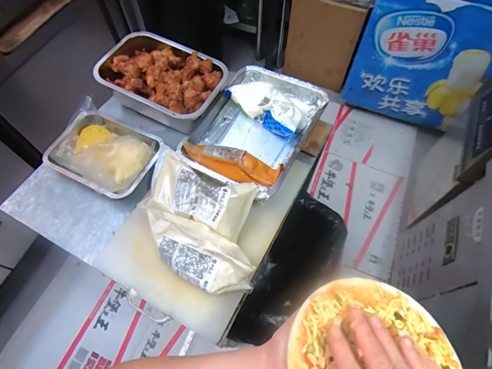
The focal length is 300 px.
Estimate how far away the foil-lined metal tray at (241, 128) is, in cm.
75.4
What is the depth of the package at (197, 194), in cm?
65.1
